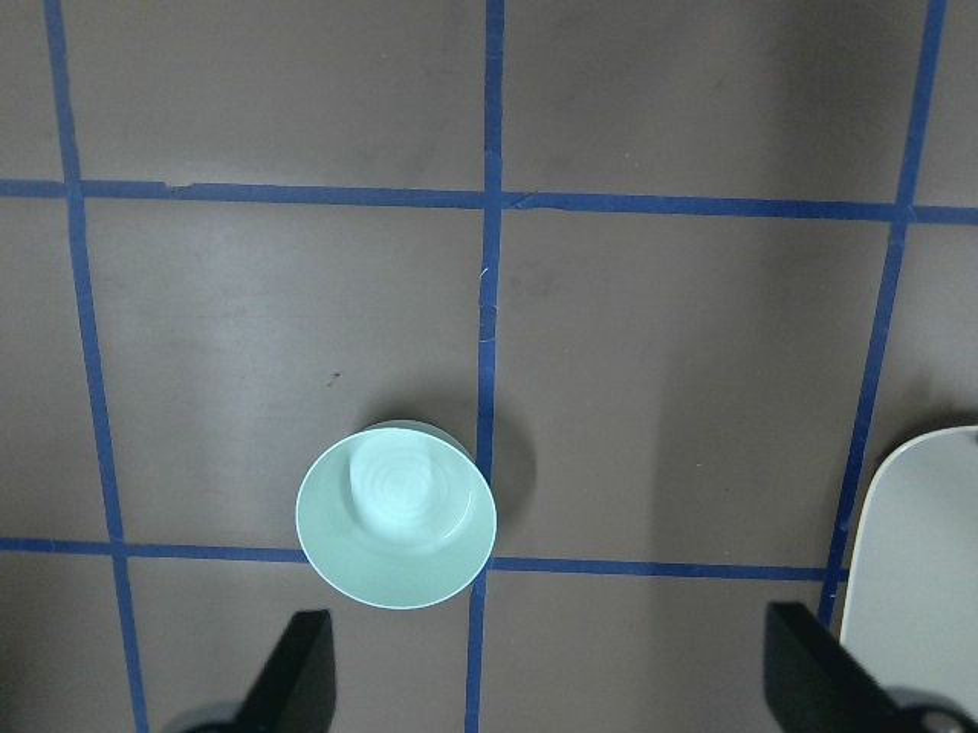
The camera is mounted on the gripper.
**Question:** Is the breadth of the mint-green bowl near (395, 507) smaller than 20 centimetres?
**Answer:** yes

